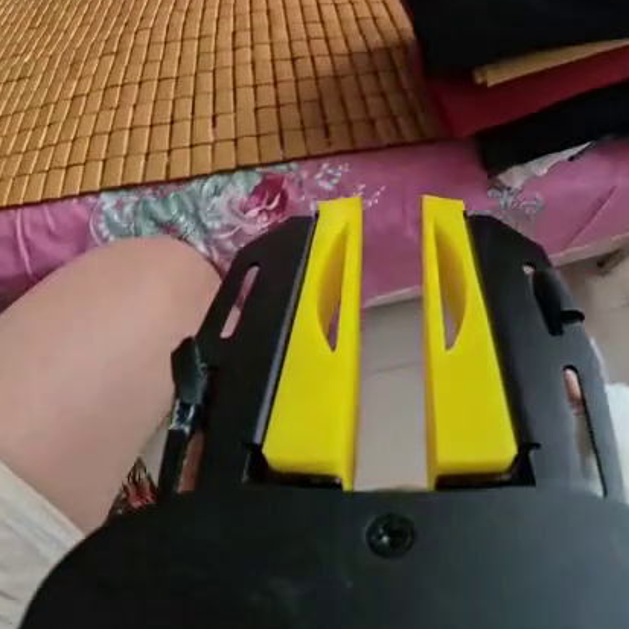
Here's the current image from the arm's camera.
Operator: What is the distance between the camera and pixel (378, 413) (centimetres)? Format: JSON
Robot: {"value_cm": 91.9}
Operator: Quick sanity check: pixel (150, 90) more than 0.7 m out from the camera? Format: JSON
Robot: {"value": false}
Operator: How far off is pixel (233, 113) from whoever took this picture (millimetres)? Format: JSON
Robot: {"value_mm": 464}
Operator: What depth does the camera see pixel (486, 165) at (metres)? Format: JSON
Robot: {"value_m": 0.424}
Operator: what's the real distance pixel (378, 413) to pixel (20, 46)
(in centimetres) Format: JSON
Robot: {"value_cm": 98.8}
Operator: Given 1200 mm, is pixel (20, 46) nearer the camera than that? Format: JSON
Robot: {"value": true}
